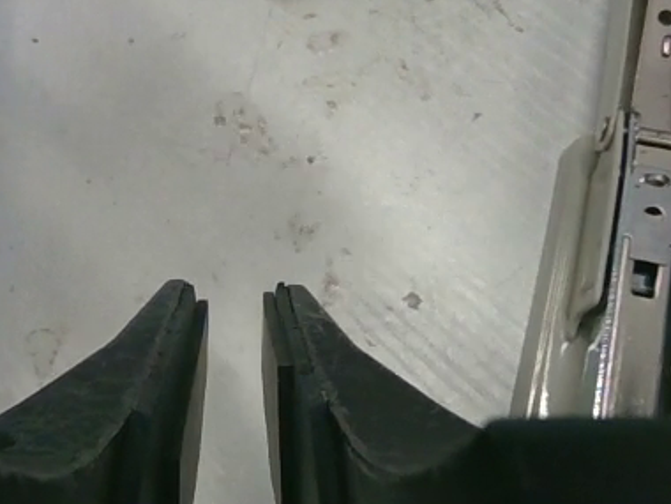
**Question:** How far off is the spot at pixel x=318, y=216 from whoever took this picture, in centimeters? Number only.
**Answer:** 20.0

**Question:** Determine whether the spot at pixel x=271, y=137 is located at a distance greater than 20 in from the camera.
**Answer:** no

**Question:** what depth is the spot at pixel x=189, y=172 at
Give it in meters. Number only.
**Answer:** 0.205

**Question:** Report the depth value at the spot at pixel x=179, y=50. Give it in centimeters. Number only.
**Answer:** 21.5

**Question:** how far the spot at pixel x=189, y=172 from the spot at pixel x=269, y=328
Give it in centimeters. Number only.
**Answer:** 5.5

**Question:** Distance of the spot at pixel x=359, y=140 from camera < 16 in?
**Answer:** yes

